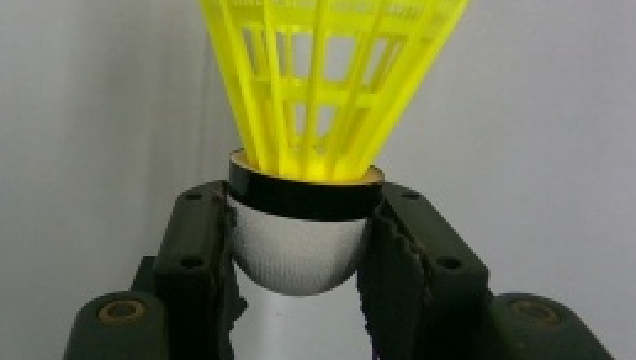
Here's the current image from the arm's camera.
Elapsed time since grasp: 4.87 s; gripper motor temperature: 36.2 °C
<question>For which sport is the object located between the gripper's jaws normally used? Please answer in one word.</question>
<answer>Badminton</answer>
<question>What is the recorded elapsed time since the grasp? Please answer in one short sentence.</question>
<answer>The elapsed time since the grasp is 4.87 s.</answer>
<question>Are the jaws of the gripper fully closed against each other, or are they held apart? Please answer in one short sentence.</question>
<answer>The jaws are held apart, with an object between them.</answer>
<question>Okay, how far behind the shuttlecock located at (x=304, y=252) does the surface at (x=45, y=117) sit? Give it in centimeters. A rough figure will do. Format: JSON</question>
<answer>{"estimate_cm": 6}</answer>
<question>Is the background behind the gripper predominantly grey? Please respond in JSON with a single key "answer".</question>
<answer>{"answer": "yes"}</answer>
